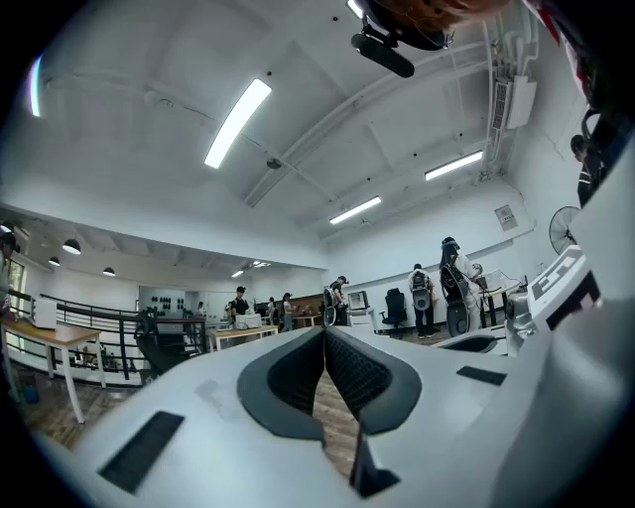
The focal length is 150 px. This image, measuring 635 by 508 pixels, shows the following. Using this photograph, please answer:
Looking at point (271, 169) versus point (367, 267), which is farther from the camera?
point (367, 267)

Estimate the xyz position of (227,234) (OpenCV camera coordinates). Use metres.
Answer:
(-1.692, -0.338, 2.482)

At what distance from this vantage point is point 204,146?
65.14 inches

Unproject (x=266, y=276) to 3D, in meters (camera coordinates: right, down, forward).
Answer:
(-2.335, 1.018, 6.268)

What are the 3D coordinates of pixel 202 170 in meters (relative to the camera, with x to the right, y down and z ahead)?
(-2.068, -1.468, 2.042)

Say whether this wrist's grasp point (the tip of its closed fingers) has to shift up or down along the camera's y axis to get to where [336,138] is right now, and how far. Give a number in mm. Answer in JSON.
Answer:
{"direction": "up", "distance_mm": 1822}

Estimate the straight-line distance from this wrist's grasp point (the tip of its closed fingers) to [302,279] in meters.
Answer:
5.538

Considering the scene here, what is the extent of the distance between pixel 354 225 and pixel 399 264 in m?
1.573

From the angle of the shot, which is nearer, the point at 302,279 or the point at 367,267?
the point at 367,267

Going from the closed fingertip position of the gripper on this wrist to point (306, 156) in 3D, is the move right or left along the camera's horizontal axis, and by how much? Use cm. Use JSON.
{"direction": "left", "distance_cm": 22.5}

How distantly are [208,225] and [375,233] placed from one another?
3884 mm

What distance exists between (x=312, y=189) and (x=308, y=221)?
1.149 meters

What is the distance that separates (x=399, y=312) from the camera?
3090mm

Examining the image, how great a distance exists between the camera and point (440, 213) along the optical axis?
2988mm

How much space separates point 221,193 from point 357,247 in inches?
142.91

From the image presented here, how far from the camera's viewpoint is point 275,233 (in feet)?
11.123

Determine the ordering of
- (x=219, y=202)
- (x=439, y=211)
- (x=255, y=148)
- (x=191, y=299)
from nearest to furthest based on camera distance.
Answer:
(x=255, y=148)
(x=219, y=202)
(x=439, y=211)
(x=191, y=299)

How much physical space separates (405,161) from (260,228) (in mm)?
3269

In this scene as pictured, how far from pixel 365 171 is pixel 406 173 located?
2.768ft

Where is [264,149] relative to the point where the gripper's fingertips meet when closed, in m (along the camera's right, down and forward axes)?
(-0.701, -1.351, 1.476)

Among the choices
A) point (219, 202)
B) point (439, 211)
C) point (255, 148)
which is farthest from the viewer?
point (439, 211)

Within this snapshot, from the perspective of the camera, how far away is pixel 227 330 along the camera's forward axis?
85.67 inches

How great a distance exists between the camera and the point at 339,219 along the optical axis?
3.119 metres

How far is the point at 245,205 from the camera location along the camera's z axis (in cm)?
292.6

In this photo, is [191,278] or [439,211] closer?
[439,211]

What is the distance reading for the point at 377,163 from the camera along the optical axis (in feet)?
8.088

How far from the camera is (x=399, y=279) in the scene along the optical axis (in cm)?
350.9
